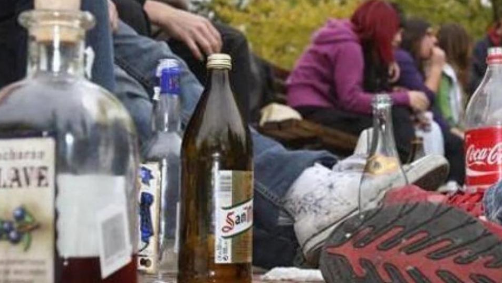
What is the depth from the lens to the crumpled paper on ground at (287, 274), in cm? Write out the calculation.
Edges: (259, 277), (323, 277)
Real span across the view ≈ 14.8 cm
Span in pixels = 323 − 259 = 64 px
Focal length ≈ 1260 px
Distance = focal length × real span ÷ span in pixels = 1260 × 14.8 ÷ 64 = 291.4 cm
